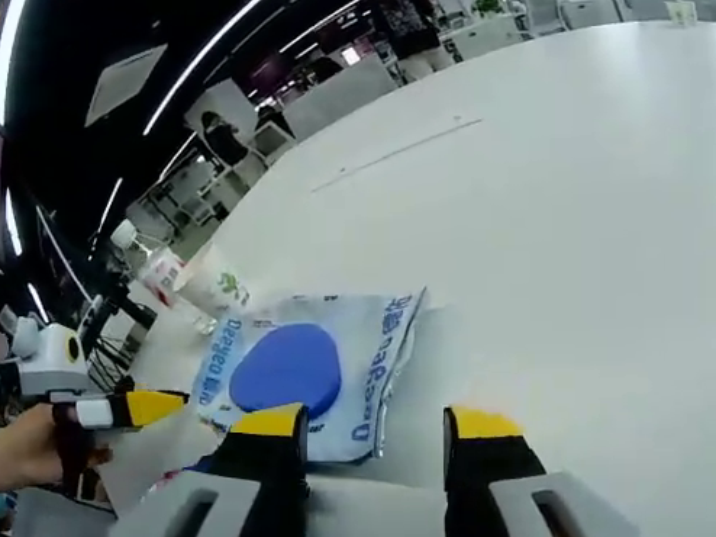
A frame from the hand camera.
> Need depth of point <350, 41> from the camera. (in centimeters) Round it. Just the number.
258
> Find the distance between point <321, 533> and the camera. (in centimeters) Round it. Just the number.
11
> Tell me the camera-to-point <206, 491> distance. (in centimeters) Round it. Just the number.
5
